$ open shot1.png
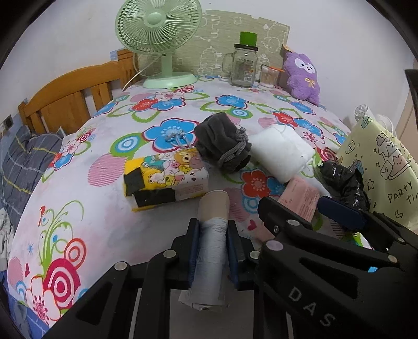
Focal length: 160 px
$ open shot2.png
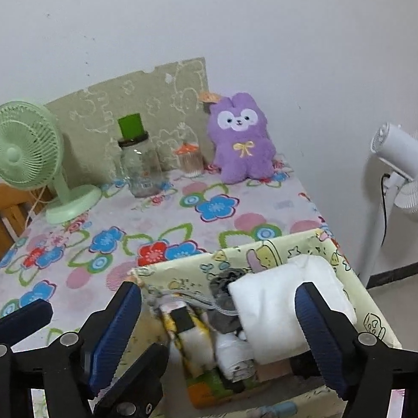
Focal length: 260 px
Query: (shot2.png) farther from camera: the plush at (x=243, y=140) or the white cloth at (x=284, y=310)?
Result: The plush.
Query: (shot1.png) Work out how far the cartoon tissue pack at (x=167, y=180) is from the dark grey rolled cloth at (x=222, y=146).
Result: Around 59 millimetres.
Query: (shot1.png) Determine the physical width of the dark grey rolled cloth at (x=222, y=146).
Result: Around 64 millimetres.
